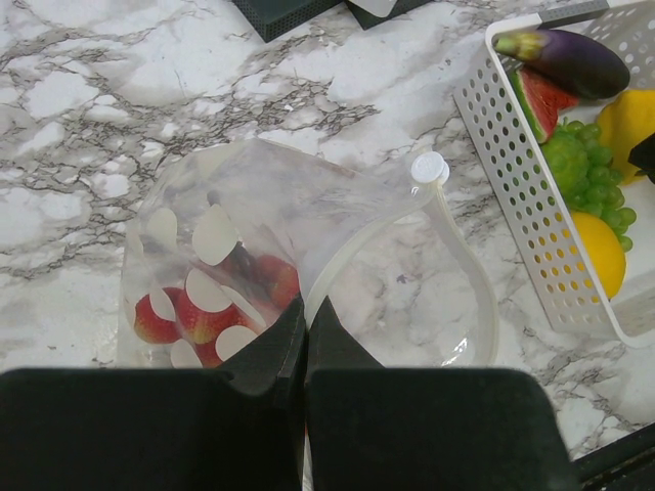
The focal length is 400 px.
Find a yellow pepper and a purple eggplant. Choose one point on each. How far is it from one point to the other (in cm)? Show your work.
Yellow pepper: at (626, 122), depth ≈ 39.0 cm
Purple eggplant: at (585, 69), depth ≈ 37.7 cm
Difference in the image plane ≈ 6.7 cm
Depth difference = 39.0 - 37.7 = 1.3 cm
Straight-line distance = √(difference in the image plane² + depth difference²) = √(6.7² + 1.3²) = 6.8 cm
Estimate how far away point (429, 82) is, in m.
0.422
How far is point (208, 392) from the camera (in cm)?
3.5
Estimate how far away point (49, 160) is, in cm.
33.9
